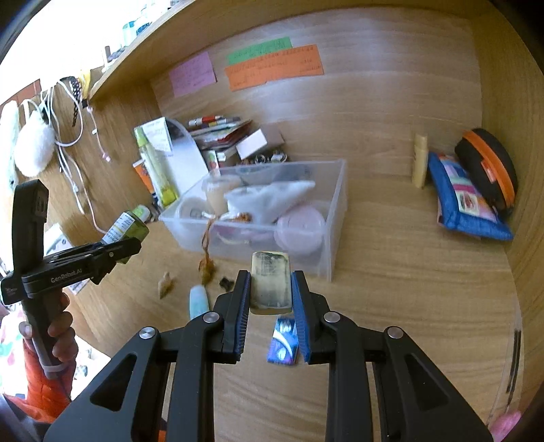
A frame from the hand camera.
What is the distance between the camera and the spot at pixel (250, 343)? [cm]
The spot at pixel (250, 343) sits about 19.0 centimetres away.
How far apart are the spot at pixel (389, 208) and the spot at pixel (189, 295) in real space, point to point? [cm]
Around 32.5 centimetres, point to point.
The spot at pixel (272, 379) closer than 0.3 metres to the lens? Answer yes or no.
Yes
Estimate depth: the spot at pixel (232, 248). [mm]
271 millimetres, roughly.
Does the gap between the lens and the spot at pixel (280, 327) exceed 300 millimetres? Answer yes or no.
No
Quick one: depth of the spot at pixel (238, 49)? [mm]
Approximately 320 millimetres.
